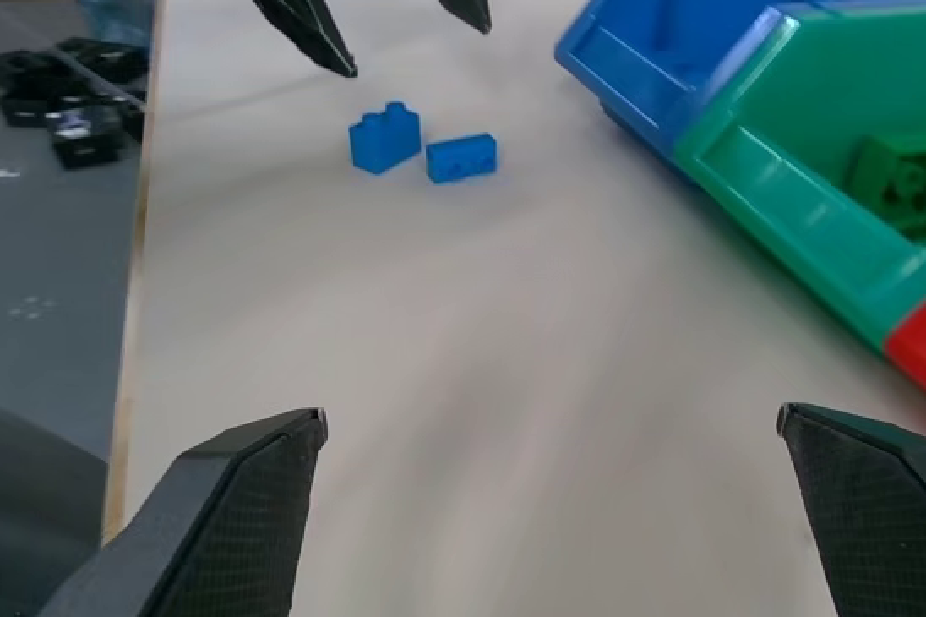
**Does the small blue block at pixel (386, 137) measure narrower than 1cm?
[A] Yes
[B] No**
[B] No

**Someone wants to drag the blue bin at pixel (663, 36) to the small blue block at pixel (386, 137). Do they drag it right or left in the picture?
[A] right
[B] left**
[B] left

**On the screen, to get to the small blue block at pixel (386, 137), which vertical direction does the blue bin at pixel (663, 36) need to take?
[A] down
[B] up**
[A] down

